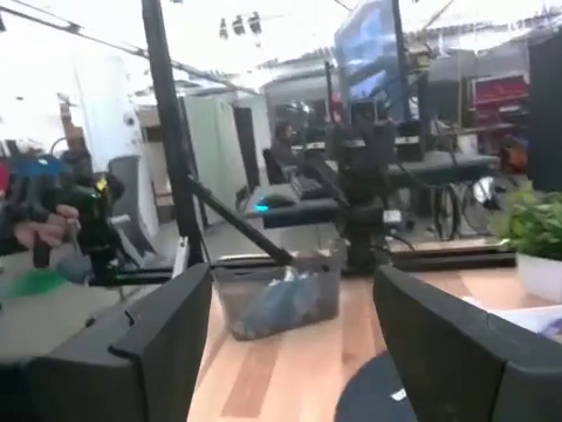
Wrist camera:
what's the real distance the surface at (x=9, y=107) to the surface at (x=488, y=142)
Measure in metres.
roughly 5.48 m
Checking: how far is the surface at (x=231, y=152) from my camera right now in metres?
roughly 4.87 m
Find the depth of the surface at (x=488, y=142). Measure in metres.
roughly 4.76 m
Depth to the surface at (x=9, y=107), please. Measure in metres.
roughly 3.86 m
Judging from the image, how far is the surface at (x=34, y=94) from the surface at (x=468, y=165) in metres?
roughly 4.26 m
depth check: the surface at (x=468, y=165) beyond the surface at (x=155, y=266)? Answer yes or no.
yes
